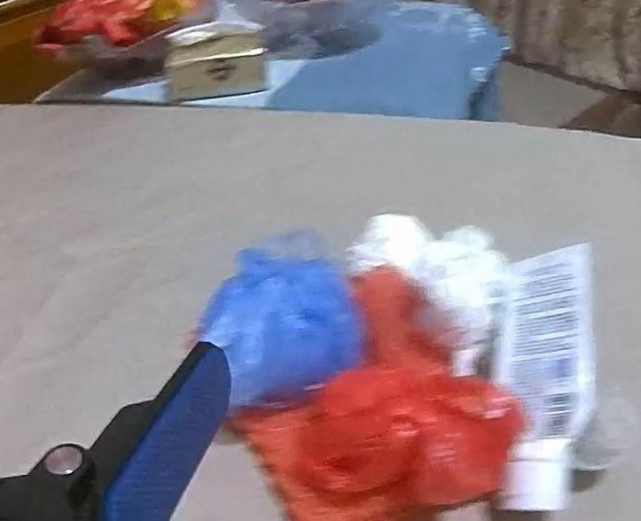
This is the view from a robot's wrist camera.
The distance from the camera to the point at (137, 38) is 61.7 cm.
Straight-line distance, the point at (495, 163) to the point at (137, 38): 46.2 cm.
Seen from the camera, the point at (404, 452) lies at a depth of 19.0 cm.
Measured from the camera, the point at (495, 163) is 46.2 cm away.
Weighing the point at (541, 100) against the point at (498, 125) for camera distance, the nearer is the point at (498, 125).
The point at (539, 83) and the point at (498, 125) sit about 166.0 cm from each other.
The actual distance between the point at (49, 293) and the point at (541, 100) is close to 185.9 cm.
